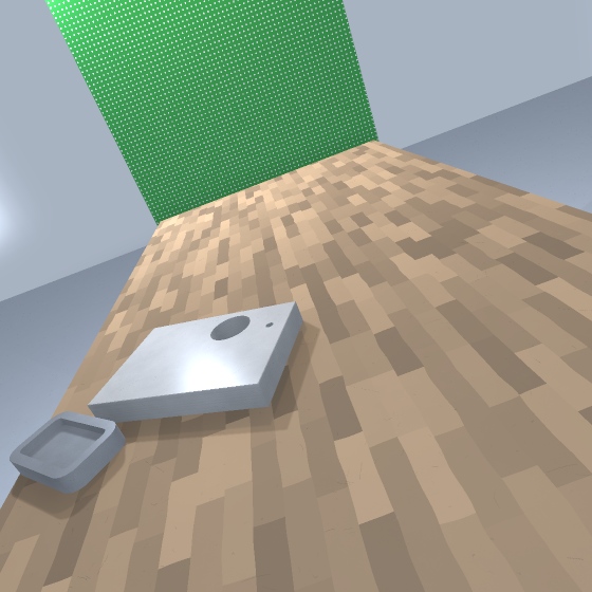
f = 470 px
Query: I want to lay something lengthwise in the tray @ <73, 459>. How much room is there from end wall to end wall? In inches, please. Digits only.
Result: 3
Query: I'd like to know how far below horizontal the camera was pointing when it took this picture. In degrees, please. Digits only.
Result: 25
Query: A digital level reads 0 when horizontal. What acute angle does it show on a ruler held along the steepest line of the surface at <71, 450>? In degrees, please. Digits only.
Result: 0
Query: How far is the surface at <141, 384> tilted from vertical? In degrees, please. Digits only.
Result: 90
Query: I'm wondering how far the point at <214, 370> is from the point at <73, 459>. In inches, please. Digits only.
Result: 5
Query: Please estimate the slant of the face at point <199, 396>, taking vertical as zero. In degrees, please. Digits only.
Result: 2
